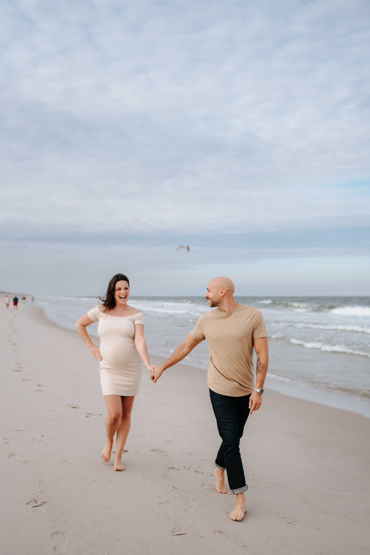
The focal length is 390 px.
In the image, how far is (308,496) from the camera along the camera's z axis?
3.69m

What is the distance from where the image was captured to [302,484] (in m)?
3.97

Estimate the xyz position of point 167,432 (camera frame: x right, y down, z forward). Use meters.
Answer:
(-0.24, 2.10, 5.23)

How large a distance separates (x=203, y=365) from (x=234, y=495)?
304 inches

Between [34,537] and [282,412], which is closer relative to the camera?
[34,537]

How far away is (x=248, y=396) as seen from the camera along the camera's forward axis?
3.36 meters

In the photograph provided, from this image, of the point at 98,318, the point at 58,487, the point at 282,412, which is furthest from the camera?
the point at 282,412

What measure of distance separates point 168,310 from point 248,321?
134 feet

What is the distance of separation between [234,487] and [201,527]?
0.40m

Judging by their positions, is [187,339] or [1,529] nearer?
[1,529]

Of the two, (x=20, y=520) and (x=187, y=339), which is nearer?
(x=20, y=520)

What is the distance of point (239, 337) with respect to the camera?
10.7 ft

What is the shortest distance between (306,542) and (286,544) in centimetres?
17

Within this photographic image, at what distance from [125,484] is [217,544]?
1112mm

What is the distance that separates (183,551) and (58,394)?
4310mm

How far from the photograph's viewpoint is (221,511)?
129 inches

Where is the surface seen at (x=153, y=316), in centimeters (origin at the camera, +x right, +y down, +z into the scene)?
(-250, 314, 3102)

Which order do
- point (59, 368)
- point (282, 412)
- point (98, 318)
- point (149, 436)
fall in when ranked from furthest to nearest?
1. point (59, 368)
2. point (282, 412)
3. point (149, 436)
4. point (98, 318)

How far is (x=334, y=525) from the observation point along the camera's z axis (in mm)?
3156

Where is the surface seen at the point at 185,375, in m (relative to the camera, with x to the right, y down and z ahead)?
(0.01, 2.47, 9.74)

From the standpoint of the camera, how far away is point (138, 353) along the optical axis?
399 centimetres

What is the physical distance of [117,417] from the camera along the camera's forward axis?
3.86 m

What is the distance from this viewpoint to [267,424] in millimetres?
6156
